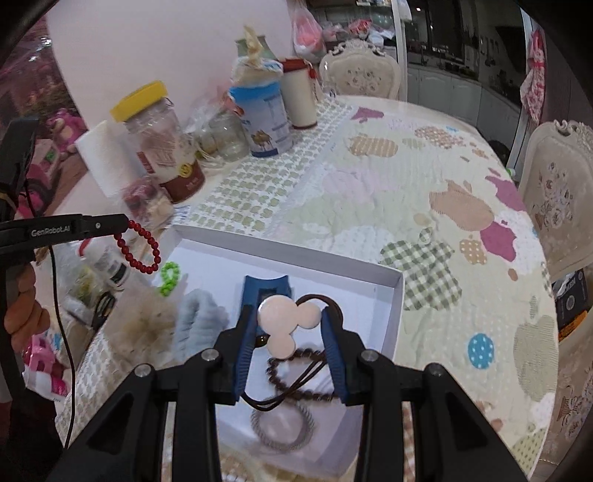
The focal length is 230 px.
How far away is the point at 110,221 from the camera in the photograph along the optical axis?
15.9 cm

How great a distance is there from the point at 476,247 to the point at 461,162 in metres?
0.244

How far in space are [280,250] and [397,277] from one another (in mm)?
137

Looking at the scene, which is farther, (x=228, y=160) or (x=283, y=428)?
(x=228, y=160)

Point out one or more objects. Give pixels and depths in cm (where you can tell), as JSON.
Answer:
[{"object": "round table", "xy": [426, 178], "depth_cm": 33.2}, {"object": "hair tie", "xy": [287, 324]}]

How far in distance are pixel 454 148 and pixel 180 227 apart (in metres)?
0.602

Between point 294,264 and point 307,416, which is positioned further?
point 294,264

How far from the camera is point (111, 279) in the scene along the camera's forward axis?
0.292 m

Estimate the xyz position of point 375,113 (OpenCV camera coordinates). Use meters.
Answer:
(0.264, -0.413, 0.537)

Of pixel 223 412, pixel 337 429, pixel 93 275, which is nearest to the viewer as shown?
pixel 337 429

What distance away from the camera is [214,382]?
2.68 inches

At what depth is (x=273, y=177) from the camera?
407mm

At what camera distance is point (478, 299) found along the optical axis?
0.637 feet

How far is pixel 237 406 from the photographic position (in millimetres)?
185

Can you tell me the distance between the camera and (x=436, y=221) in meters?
0.273

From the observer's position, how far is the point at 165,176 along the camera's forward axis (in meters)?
0.382

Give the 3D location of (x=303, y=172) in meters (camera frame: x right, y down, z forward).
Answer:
(0.032, -0.148, 0.395)

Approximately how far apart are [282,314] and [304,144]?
442 millimetres
